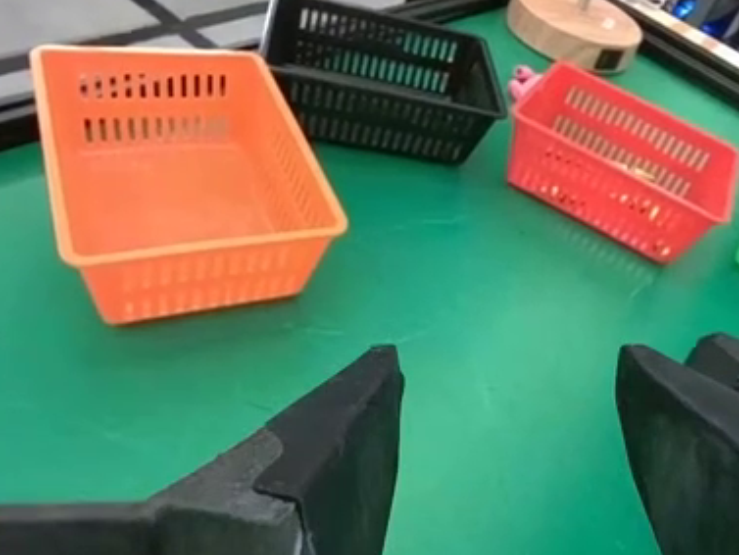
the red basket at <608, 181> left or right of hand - Right.
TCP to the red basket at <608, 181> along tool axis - 31.3 centimetres.
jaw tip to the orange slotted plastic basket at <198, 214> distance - 28.2 centimetres.
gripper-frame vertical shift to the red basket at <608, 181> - Down: 3.5 centimetres.
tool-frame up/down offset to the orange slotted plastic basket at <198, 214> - Down: 3.6 centimetres.
